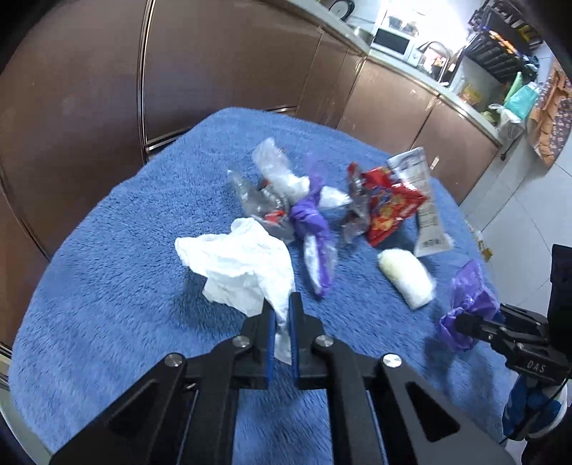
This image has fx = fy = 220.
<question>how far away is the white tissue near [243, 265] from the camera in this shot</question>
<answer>I'd estimate 0.111m.</answer>
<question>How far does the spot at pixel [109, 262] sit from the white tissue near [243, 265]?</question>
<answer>Looks like 0.121m.</answer>
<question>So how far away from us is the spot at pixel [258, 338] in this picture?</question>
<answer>0.078m, roughly.</answer>
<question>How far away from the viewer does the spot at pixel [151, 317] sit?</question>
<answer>Looks like 0.123m.</answer>
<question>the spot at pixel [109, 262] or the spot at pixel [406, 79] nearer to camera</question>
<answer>The spot at pixel [109, 262], I think.</answer>
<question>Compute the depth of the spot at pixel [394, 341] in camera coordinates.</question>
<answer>The depth is 0.156m.</answer>
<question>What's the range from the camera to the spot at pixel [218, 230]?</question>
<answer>Roughly 0.186m from the viewpoint.</answer>
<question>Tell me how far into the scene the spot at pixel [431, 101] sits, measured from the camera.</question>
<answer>It's 0.774m away.</answer>
